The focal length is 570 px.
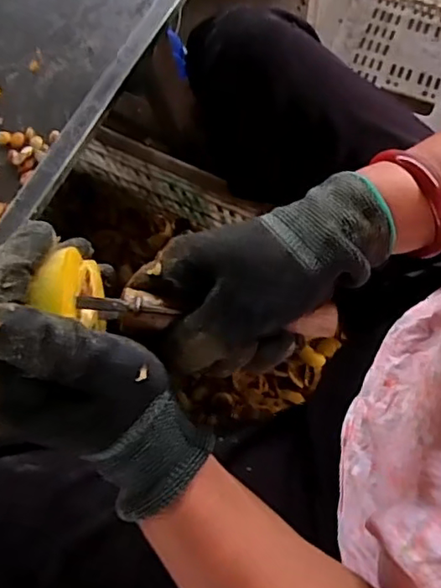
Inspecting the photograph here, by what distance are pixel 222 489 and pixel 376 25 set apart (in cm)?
92.9

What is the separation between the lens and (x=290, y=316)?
0.288 metres

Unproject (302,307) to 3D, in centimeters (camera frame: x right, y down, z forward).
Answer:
(4.1, 0.6, 28.8)

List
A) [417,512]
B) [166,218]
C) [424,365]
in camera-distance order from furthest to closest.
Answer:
[166,218] > [424,365] > [417,512]

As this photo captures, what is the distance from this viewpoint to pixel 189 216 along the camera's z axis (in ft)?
2.730

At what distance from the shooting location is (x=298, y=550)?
30.8cm

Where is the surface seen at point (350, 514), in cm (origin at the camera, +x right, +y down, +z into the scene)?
(8.6, 14.2, 39.7)

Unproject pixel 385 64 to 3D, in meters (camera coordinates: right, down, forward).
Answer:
(0.291, -0.404, 0.944)

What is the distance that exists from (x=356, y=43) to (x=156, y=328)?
0.862 meters

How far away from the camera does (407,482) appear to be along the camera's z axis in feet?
1.172

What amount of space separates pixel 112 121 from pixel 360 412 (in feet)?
1.947

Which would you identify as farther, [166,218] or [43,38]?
[166,218]

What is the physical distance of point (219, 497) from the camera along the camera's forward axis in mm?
298

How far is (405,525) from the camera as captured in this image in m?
0.294

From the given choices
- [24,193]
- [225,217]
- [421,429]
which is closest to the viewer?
[421,429]

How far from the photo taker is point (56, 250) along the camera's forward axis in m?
0.274

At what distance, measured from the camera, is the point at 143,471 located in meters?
0.278

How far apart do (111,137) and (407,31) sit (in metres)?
0.611

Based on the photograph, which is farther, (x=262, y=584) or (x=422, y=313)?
(x=422, y=313)

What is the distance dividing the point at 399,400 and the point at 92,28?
472 mm

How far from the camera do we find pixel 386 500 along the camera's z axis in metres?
0.382

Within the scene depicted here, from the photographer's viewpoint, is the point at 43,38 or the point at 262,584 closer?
the point at 262,584

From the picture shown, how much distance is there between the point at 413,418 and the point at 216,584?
160 millimetres
